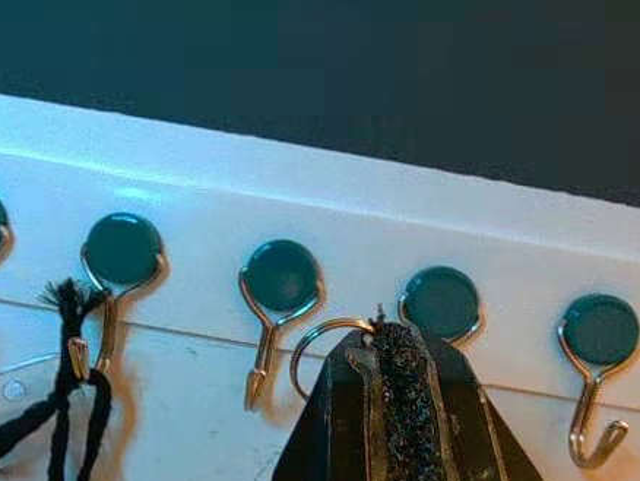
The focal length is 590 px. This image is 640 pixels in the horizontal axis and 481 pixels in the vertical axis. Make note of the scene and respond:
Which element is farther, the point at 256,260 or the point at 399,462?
the point at 256,260

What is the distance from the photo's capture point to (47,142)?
0.516ft

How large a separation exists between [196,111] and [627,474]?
14.5 cm

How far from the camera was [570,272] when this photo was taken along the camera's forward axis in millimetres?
150

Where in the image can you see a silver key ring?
(328, 345)

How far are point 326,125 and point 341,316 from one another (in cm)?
5.0

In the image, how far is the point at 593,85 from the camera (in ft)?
0.505

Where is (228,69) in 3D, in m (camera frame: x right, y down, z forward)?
(-0.024, -0.045, 0.158)

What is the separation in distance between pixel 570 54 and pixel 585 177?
3.2 cm

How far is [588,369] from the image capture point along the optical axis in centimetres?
14.7

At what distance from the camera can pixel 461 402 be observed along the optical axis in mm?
82

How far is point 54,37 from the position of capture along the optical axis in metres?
0.160

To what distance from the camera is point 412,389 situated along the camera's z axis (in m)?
0.083

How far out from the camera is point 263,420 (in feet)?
0.490

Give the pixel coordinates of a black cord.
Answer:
[73, 413]

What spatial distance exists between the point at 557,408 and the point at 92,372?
0.386 feet

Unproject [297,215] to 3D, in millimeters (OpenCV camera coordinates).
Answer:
(-6, -6, 154)

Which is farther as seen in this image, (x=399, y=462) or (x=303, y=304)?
(x=303, y=304)

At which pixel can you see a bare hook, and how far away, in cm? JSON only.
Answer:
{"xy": [595, 369], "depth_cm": 14.7}
